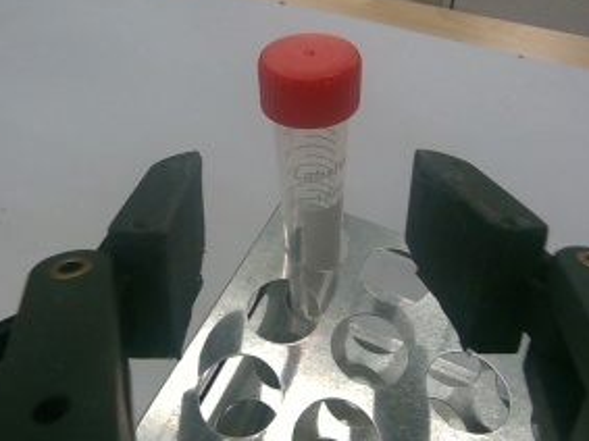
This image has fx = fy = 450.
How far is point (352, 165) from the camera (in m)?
0.262
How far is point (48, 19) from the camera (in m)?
0.380
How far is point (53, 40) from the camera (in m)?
0.355
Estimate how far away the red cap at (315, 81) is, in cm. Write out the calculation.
Real span ≈ 1.9 cm
Opposite edges: (261, 81), (359, 81)
Span in the image = 359 - 261 = 98 px
Depth = focal length · real span / span in the image = 450 · 1.9 / 98 = 8.7 cm
